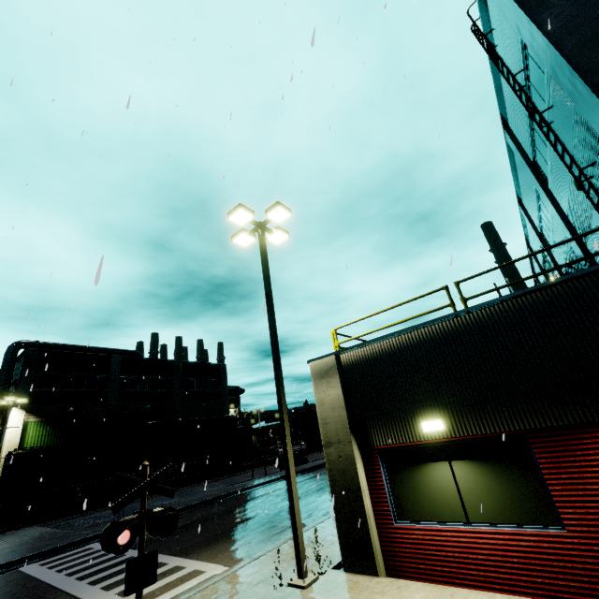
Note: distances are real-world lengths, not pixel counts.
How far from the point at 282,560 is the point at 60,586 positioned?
7699 millimetres

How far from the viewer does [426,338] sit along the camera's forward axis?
7.10 meters

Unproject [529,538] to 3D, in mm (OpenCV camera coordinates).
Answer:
(4022, 4186, 5242)

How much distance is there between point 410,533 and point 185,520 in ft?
47.0

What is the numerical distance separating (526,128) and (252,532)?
19.6m

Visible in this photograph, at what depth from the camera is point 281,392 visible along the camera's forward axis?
27.1 feet

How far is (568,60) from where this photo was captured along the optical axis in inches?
250

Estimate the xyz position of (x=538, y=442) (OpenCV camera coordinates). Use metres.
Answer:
(4.35, 2.60, 5.45)

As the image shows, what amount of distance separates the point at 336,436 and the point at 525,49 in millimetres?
12488

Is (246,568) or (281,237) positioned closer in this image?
(246,568)

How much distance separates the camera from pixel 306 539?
9359mm

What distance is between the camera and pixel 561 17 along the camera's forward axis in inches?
260

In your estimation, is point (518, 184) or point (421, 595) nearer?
point (421, 595)

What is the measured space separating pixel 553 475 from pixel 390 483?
3149mm

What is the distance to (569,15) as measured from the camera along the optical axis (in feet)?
21.4

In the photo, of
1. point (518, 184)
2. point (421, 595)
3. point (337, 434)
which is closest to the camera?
point (421, 595)

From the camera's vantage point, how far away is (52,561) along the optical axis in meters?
12.6

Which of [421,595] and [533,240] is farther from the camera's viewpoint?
[533,240]

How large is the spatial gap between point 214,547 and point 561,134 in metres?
17.9

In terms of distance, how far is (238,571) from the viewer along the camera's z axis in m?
7.87

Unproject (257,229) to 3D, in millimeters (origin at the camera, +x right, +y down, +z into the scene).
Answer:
(-1473, -2466, 10594)

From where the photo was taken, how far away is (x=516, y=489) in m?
5.59

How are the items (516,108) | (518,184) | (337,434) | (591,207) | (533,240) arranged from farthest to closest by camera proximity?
1. (533,240)
2. (518,184)
3. (516,108)
4. (591,207)
5. (337,434)
